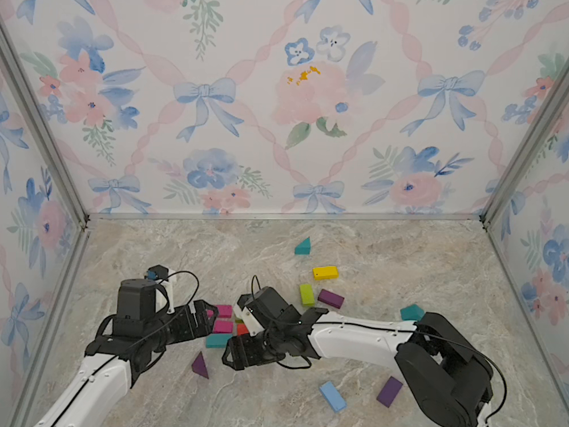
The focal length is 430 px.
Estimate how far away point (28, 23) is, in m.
0.86
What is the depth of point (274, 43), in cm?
89.9
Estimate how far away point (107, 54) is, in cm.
91.2
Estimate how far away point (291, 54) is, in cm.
91.7
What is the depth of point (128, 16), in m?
0.86
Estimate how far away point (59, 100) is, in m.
0.99
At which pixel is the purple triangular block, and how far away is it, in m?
(199, 365), 0.926 m
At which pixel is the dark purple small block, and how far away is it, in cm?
(335, 300), 105.7 cm
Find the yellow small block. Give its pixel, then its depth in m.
(320, 274), 1.101 m
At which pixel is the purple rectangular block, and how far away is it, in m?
(388, 393), 0.904 m
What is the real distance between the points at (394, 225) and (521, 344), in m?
0.44
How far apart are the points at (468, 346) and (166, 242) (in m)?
0.83
